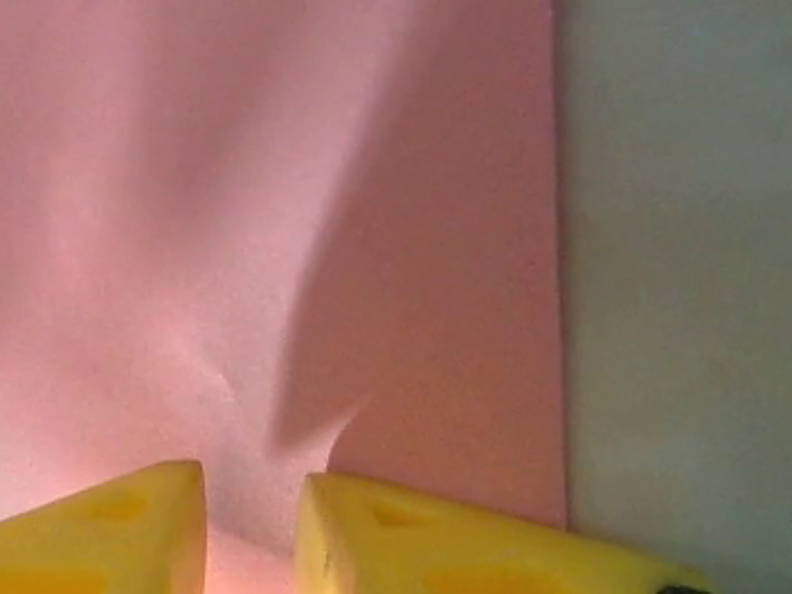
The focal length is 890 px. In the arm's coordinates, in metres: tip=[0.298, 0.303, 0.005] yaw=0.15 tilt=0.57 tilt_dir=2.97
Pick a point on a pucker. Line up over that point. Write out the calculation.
Pucker: at (241, 376)
Going straight down, the gripper lands at: (292, 506)
Offset right in the picture: about -0.006 m
Offset up in the picture: about 0.014 m
Picture right, in the arm's axes = (cos(yaw), sin(yaw)) = (cos(0.15), sin(0.15)) = (0.989, 0.149)
Picture up, in the arm's axes = (-sin(yaw), cos(yaw)) = (-0.149, 0.989)
Move = offset right * picture right + offset up * picture up = -0.006 * (0.989, 0.149) + 0.014 * (-0.149, 0.989) = (-0.008, 0.013) m
New position = tip + move = (0.298, 0.303) + (-0.008, 0.013) = (0.290, 0.316) m
Length of the move = sqrt((-0.008)^2 + 0.013^2) = 0.015 m
Lined up already (within 0.02 m)? 0.015 < 0.02, so yes
